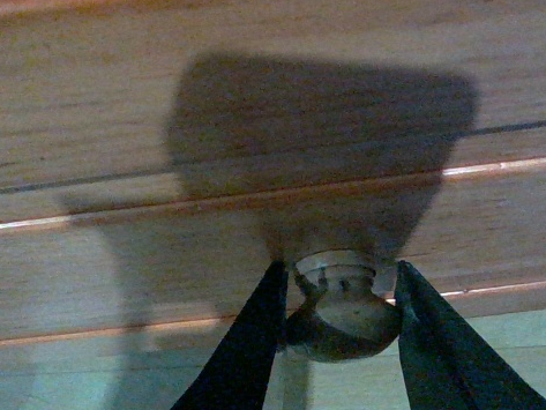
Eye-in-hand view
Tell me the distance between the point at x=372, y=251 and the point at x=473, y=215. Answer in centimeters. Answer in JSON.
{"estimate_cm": 2.1}
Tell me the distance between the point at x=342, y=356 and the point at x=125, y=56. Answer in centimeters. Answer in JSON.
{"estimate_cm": 6.7}
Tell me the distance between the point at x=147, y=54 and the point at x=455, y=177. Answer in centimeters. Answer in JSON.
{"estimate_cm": 5.1}
